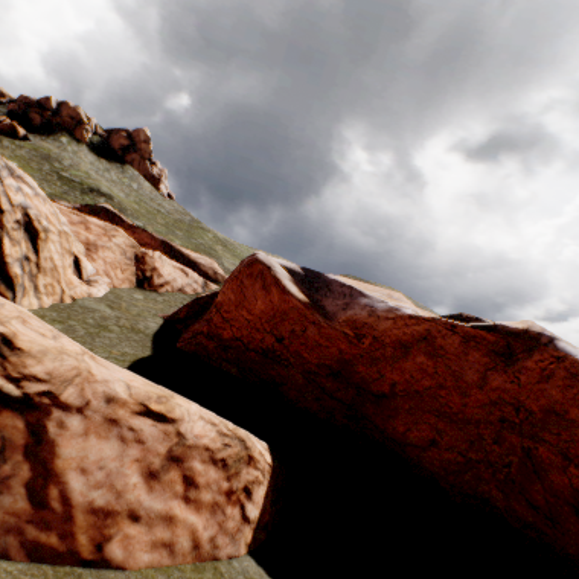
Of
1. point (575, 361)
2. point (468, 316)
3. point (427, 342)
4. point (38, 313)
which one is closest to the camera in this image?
point (575, 361)

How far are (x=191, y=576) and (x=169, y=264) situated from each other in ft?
88.8

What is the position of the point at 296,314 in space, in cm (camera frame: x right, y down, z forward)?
(20, 107, 1933)

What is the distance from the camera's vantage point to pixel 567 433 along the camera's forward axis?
1477 cm

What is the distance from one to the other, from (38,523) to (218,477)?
415 cm

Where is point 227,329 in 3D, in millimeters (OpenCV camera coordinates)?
(-2800, 1866, 21417)

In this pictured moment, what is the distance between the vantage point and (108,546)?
8.83 metres

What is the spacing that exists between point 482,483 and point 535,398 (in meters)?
3.88

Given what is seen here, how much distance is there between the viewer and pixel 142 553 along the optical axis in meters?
9.14

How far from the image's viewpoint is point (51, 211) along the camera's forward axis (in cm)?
2378

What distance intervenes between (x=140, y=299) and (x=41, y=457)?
65.1 ft

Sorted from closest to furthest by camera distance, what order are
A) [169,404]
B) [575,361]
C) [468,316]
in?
1. [169,404]
2. [575,361]
3. [468,316]

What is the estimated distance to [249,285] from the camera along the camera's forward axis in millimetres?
20541

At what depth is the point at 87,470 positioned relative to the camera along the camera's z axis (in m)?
9.39

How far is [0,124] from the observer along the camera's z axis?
2249 inches

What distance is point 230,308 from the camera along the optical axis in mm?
21198

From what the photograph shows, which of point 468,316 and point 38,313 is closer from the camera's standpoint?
point 38,313

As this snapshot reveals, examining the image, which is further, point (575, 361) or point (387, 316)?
point (387, 316)

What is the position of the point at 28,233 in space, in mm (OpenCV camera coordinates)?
(-11667, -2420, 21114)

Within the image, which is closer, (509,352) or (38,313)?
(509,352)

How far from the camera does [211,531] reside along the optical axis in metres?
10.3

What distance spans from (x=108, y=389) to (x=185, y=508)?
3.23 metres

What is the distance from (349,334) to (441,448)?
5223 mm
